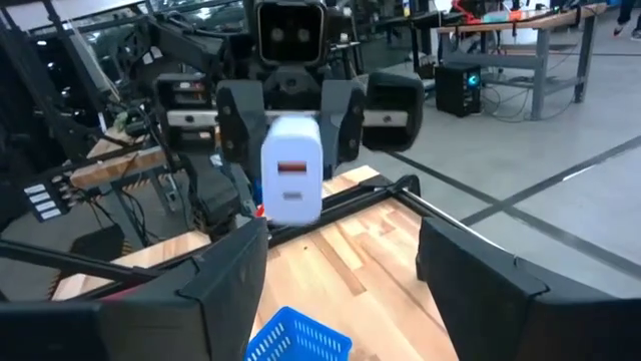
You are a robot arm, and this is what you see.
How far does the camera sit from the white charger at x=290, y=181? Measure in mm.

142

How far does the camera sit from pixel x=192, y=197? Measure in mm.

569

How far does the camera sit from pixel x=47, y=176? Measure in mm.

1425

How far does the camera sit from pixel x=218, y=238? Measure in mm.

621

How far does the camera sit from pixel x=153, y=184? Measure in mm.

2643

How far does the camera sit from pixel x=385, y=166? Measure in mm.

2814

